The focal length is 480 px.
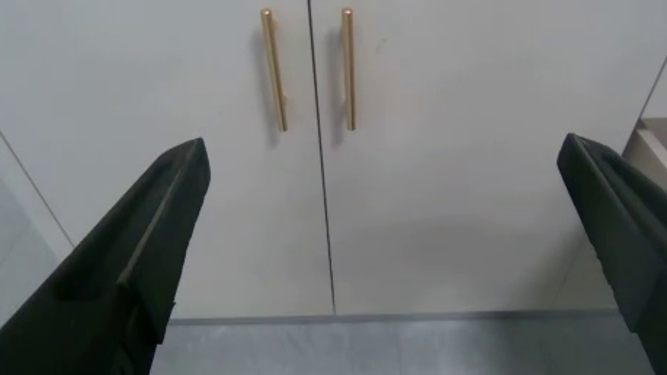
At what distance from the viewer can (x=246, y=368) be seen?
0.977 meters

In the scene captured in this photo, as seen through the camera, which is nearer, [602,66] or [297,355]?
[602,66]

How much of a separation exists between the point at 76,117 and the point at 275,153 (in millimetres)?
243

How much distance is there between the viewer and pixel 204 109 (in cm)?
57.6

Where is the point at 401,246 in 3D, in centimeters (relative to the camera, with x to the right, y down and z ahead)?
(11.2, 9.5, 77.1)

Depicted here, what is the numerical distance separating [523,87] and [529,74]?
0.058 ft

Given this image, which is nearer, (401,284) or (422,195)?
(422,195)

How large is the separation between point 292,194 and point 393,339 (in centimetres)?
47.9

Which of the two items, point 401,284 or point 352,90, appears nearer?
point 352,90

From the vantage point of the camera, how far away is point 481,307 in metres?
0.900

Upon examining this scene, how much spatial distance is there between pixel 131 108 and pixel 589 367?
0.949 metres

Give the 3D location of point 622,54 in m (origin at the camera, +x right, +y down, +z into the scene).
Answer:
(0.334, -0.153, 0.526)

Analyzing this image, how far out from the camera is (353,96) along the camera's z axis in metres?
0.538

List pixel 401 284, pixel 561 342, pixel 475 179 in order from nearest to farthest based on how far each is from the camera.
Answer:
pixel 475 179
pixel 401 284
pixel 561 342

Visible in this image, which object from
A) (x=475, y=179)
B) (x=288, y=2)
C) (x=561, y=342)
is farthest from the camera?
(x=561, y=342)

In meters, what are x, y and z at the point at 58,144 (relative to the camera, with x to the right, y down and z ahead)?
(-0.347, -0.054, 0.608)

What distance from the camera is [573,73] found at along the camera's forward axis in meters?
0.545

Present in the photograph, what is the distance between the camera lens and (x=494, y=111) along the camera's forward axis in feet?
1.910

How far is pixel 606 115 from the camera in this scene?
589 mm

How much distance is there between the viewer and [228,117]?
584 mm

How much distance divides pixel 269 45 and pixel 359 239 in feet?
1.221

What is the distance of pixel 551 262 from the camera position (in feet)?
2.634

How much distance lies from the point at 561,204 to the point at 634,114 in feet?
0.557
